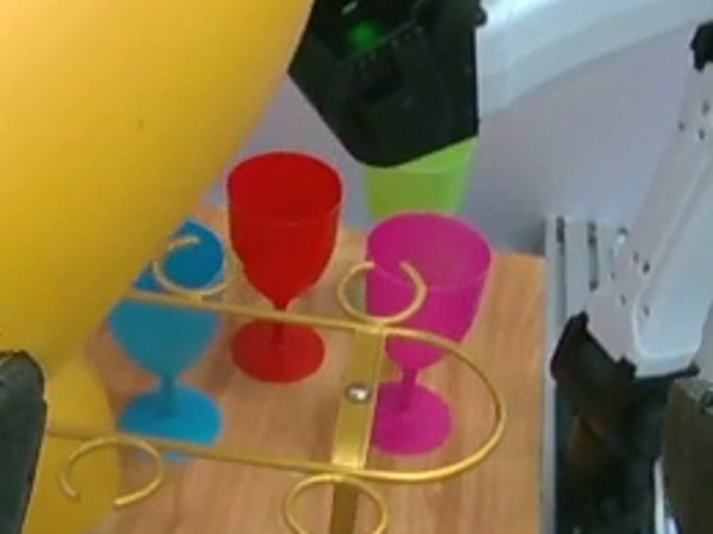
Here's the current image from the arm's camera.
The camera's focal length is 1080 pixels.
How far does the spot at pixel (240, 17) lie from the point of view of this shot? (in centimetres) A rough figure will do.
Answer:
16 centimetres
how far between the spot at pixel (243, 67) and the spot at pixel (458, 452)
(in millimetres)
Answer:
672 millimetres
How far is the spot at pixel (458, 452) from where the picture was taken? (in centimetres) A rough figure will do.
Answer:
80 centimetres
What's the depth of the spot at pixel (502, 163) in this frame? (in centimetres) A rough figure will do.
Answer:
101 centimetres
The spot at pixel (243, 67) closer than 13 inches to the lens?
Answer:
yes
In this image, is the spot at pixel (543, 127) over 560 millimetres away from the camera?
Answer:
yes
